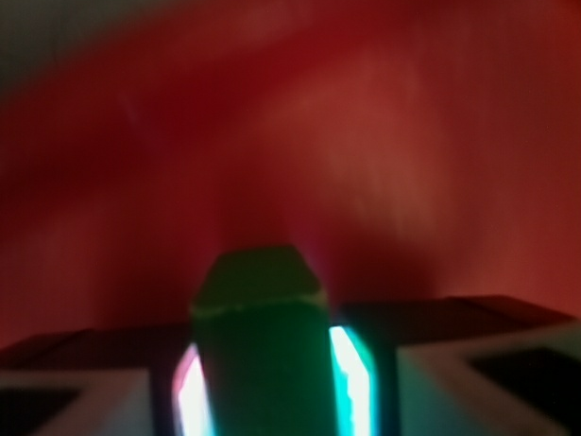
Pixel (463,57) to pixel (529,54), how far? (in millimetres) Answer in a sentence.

In the real scene, pixel (463,57) and pixel (529,54) are separated by 20 mm, point to point.

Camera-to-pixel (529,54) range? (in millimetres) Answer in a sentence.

From the viewpoint of this photo, pixel (529,54) is 76 mm away.

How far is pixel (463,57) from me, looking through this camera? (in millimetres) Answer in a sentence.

From the lens, pixel (463,57) is about 74 mm away.

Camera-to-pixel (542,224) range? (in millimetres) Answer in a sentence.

Relative to the camera, pixel (542,224) sits at a depth of 85 mm.

